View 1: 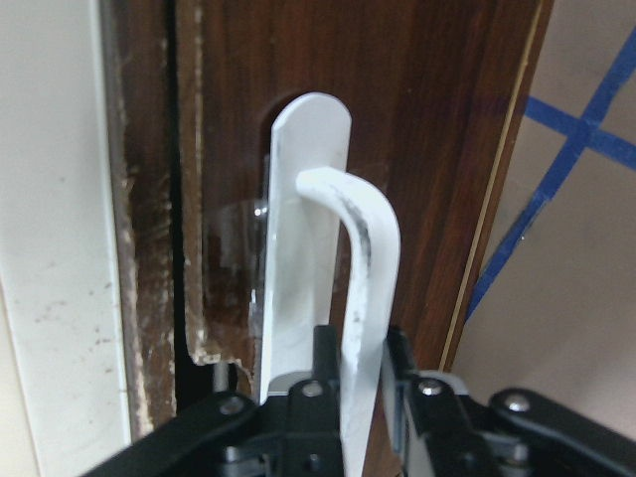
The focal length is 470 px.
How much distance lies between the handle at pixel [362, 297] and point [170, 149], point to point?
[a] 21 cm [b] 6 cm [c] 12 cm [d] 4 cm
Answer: b
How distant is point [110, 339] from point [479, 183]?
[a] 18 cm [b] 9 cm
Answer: a
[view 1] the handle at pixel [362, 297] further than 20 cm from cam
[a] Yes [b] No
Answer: b
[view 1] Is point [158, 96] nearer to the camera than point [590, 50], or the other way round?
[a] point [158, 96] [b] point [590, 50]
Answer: a
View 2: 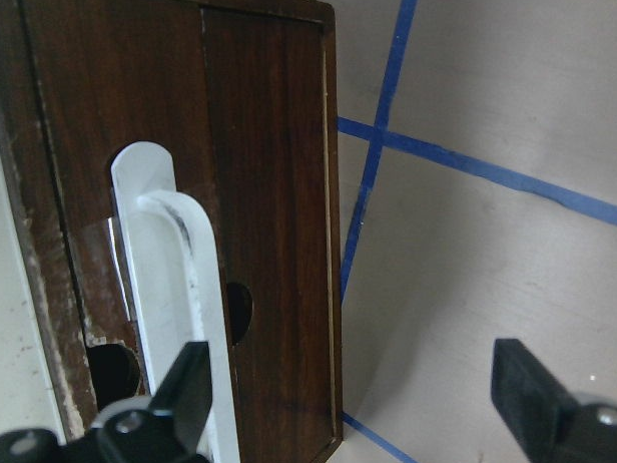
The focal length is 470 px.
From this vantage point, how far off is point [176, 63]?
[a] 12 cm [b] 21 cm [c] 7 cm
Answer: b
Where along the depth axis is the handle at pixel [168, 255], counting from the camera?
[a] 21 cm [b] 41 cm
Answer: a
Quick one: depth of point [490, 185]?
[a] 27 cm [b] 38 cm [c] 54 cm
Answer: a
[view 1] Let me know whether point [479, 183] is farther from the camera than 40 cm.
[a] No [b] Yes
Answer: a
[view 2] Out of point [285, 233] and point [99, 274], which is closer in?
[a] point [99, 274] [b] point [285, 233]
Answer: a
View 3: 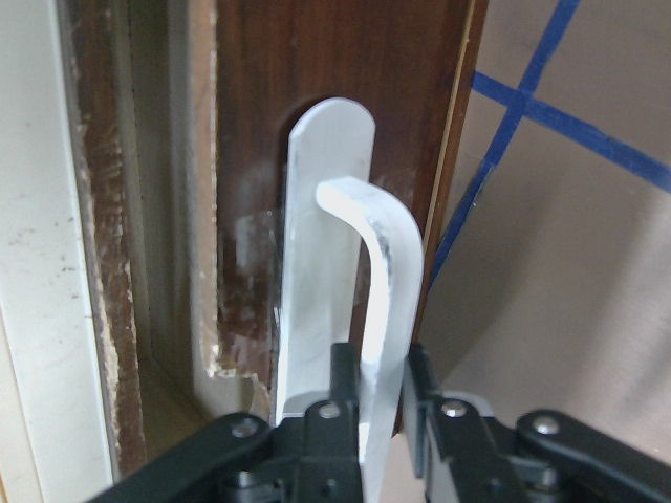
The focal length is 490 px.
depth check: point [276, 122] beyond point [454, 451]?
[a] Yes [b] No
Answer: a
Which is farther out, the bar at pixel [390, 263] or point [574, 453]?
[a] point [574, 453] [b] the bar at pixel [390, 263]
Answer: b
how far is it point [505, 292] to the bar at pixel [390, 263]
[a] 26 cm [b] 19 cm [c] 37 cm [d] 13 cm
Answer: b
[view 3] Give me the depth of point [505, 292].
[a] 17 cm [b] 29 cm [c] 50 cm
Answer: b
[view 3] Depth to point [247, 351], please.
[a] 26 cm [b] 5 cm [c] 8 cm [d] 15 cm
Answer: d
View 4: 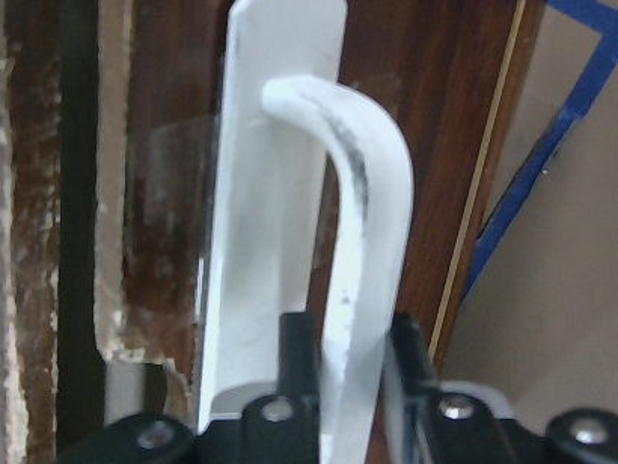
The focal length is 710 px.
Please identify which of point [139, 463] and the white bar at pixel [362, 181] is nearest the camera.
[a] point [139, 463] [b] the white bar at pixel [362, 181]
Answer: a
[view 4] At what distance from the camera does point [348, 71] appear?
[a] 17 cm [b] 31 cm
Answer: a
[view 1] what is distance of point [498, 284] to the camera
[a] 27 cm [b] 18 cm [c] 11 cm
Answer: a
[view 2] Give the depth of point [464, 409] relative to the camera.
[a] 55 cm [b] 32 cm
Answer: b
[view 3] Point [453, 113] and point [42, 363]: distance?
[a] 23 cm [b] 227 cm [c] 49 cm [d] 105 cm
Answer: a
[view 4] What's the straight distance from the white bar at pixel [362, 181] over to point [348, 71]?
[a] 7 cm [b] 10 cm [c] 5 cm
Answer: c
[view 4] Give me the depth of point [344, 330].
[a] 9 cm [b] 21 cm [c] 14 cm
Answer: c
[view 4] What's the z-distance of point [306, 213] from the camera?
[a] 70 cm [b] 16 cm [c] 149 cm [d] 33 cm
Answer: b
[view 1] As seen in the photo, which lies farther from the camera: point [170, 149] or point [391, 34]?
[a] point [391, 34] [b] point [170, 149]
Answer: a
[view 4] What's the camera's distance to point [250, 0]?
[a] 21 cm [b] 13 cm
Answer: b
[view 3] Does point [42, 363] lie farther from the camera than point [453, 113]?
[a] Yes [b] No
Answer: b
